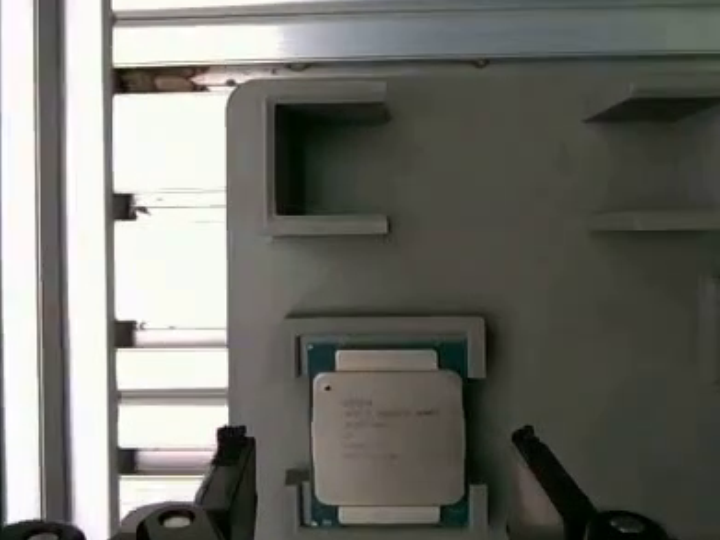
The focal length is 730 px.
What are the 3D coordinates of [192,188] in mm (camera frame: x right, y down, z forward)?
(-52, -25, 226)

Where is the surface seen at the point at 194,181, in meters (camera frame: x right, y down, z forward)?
(-0.052, -0.028, 0.226)

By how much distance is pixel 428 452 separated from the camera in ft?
0.683

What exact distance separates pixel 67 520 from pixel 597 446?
6.50 inches

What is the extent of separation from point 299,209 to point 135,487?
0.102 meters

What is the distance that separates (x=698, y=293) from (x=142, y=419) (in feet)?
0.569

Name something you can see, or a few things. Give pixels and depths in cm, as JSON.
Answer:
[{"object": "grey tray", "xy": [621, 332], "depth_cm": 22.1}]

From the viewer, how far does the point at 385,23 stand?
222 millimetres

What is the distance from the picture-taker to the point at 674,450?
22.3cm

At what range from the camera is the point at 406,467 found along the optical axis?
8.21 inches

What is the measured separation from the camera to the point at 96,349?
0.749ft

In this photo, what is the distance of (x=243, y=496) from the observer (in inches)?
5.08

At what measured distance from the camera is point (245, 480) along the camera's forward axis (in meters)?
0.132

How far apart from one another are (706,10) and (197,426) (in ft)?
0.667

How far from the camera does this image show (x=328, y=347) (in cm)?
20.9
